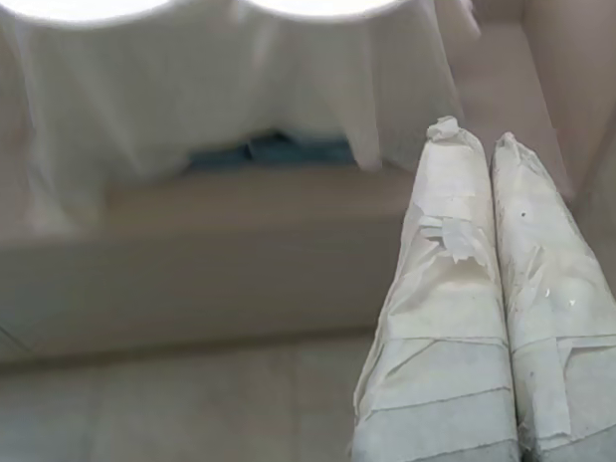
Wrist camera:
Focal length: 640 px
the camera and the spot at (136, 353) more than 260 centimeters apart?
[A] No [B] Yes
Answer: [A] No
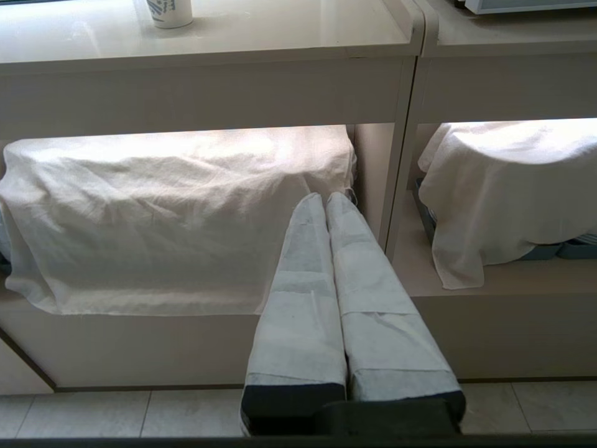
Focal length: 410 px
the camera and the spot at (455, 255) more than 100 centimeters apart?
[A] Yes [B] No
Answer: [B] No
